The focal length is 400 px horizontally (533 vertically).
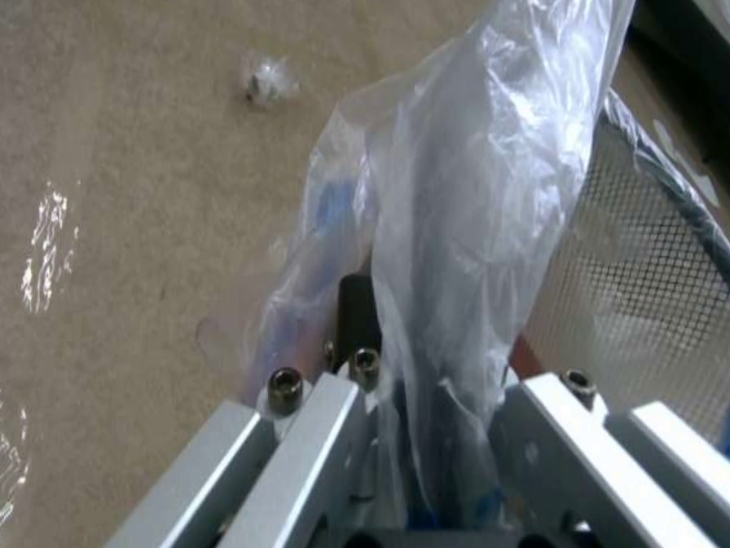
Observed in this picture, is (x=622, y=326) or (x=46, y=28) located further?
(x=46, y=28)

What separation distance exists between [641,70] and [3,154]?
9.418ft

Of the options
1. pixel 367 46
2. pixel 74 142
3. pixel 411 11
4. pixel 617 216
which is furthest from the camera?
pixel 411 11

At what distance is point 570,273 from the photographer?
0.197m

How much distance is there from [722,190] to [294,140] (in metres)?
2.268

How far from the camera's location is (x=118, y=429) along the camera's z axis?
0.405 meters

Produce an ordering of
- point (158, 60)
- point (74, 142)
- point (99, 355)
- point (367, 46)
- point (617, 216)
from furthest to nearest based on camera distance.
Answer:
point (367, 46) → point (158, 60) → point (74, 142) → point (99, 355) → point (617, 216)

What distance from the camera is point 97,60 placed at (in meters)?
0.584

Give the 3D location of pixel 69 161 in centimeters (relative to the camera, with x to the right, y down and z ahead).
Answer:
(-37.6, -10.8, 50.0)

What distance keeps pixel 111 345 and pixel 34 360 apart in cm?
6.6

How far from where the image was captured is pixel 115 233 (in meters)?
0.488

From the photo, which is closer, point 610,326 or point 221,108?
point 610,326

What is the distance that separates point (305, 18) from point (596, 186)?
2.812ft

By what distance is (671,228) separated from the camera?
17.6 cm

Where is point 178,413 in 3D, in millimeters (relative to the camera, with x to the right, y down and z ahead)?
(-204, 115, 436)

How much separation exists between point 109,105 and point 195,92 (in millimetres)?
131

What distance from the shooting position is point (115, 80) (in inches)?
23.03

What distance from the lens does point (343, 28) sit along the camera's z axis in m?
0.949

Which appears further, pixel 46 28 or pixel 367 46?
pixel 367 46

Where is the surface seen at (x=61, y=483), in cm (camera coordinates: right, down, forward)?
(-28.1, 14.6, 36.6)

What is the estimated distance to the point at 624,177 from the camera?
0.173 meters

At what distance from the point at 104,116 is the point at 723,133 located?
2.751m

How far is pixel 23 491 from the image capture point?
352 millimetres
